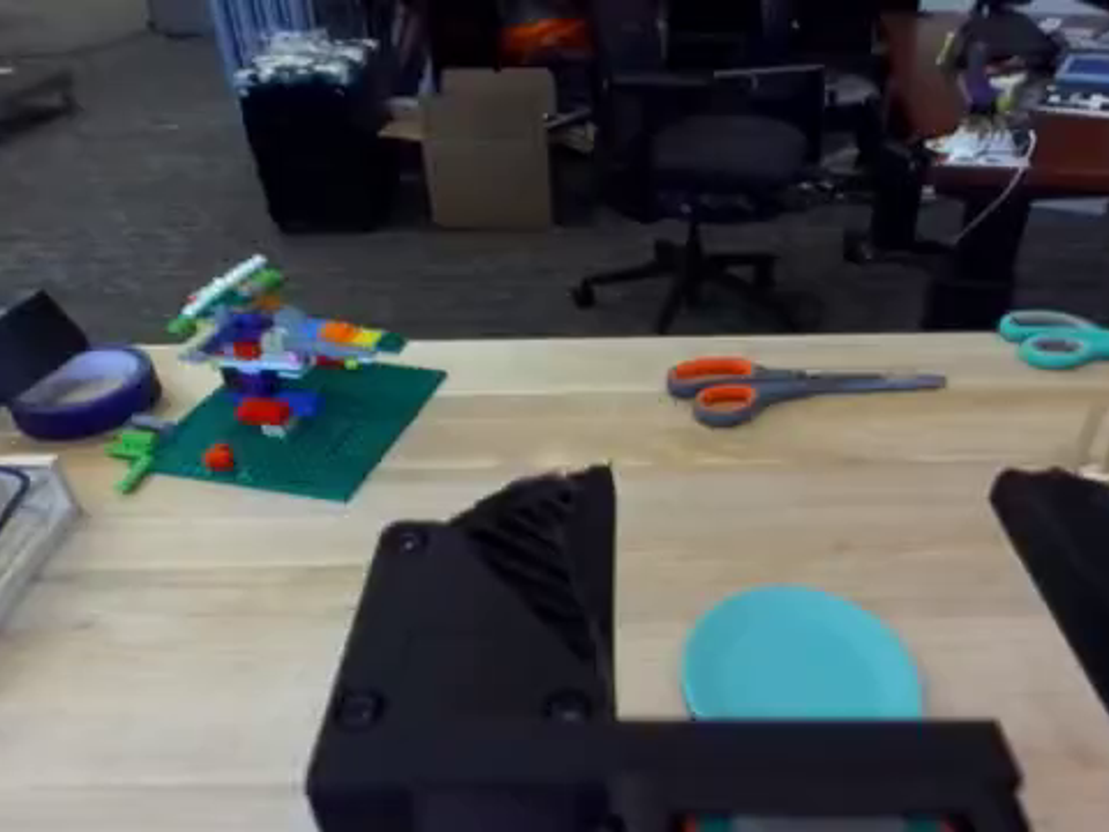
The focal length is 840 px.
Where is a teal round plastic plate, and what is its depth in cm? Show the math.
Position in the image: (793, 657)
Endpoints: (685, 652), (906, 652)
Size in pixels = 906 − 685 = 221 px
True size ≈ 11.0 cm
Distance = focal length × true size ÷ size in pixels = 840 × 11.0 ÷ 221 = 41.8 cm
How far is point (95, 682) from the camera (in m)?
0.421
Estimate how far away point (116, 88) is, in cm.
514.9
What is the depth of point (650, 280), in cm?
276.4
